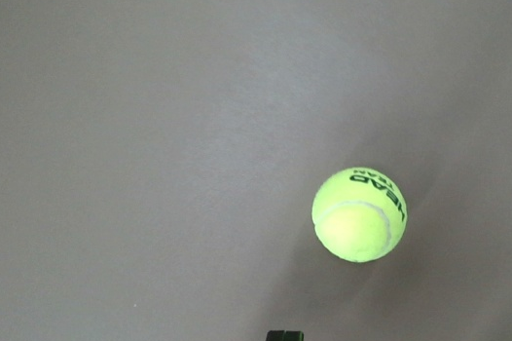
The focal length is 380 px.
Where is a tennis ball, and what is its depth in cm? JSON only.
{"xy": [359, 214], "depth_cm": 24.2}
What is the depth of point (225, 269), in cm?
30.2
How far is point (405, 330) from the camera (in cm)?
30.3
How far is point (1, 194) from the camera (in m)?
0.299
